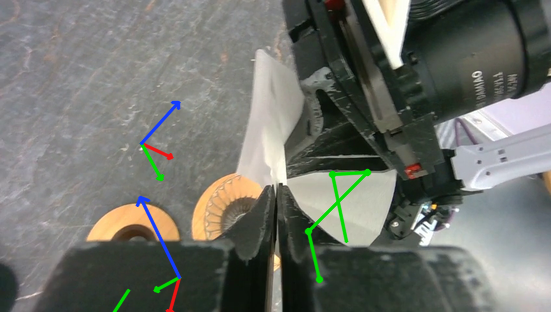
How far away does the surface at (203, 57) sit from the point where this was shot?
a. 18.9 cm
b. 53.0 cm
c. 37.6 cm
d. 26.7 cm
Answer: b. 53.0 cm
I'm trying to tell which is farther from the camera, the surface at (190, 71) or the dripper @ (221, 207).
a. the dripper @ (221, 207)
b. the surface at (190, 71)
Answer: b. the surface at (190, 71)
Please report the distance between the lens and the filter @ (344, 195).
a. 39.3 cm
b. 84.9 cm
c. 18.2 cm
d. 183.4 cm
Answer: c. 18.2 cm
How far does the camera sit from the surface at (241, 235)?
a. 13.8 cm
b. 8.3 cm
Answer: b. 8.3 cm
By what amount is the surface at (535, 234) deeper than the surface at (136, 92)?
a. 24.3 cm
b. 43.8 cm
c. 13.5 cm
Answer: c. 13.5 cm
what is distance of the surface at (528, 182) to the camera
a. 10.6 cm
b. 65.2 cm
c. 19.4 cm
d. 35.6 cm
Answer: b. 65.2 cm
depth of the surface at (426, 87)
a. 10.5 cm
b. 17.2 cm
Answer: a. 10.5 cm
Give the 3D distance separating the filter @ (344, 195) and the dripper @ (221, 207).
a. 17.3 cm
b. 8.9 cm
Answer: a. 17.3 cm
